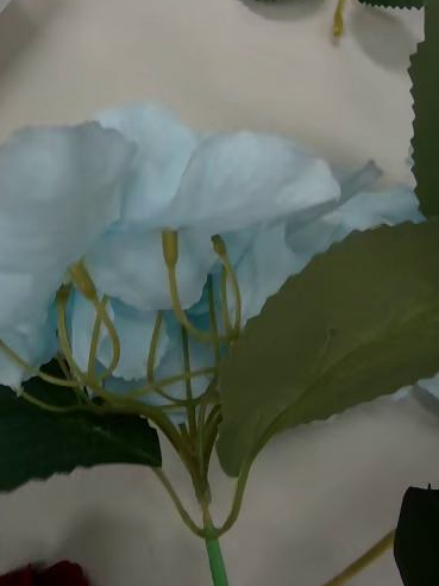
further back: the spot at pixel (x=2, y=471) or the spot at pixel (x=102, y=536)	the spot at pixel (x=102, y=536)
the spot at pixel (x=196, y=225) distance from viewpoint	11.0 cm
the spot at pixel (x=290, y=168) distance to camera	10.2 cm
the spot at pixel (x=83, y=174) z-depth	8.5 cm
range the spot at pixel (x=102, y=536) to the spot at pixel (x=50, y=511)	2.3 cm
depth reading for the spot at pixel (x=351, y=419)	19.6 cm
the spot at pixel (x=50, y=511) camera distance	18.3 cm
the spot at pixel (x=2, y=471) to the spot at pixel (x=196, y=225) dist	8.8 cm
